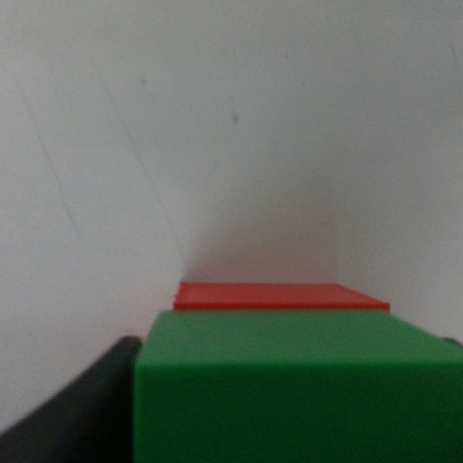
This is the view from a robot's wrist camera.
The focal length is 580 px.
Input: Quick one: lateral offset from the jaws to the green cube at (308, 385)? I need it in cm.
Output: 0.3 centimetres to the right
Input: Depth of the green cube at (308, 385) from the viewer?
A. 5.4 centimetres
B. 8.5 centimetres
C. 13.7 centimetres
Output: B
